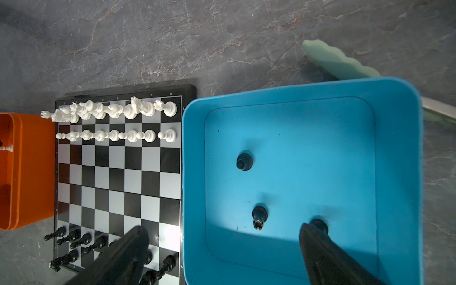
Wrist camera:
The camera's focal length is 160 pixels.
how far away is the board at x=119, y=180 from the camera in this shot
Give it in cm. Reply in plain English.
Depth: 24 cm.
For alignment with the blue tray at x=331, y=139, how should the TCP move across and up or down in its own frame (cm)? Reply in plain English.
That's 12 cm to the right and 1 cm up.
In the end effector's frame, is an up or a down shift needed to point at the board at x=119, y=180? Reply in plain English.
In the gripper's frame, the vertical direction toward the board at x=119, y=180 is down.
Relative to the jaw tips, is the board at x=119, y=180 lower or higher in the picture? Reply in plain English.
The board at x=119, y=180 is higher in the picture.
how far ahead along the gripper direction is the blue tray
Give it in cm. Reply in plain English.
Close to 9 cm.
